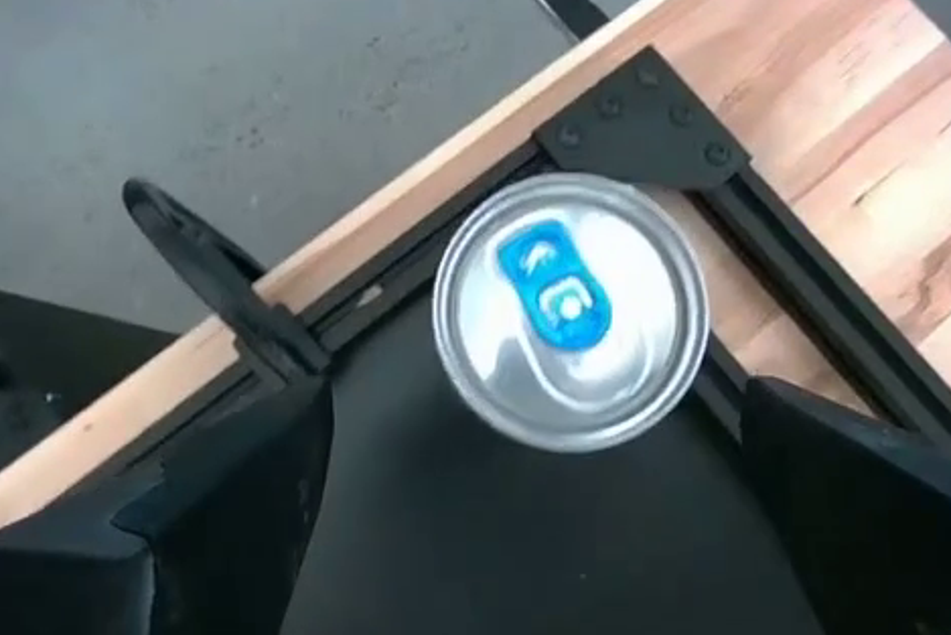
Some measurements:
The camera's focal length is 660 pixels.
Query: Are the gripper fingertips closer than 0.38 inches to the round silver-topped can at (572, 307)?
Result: No
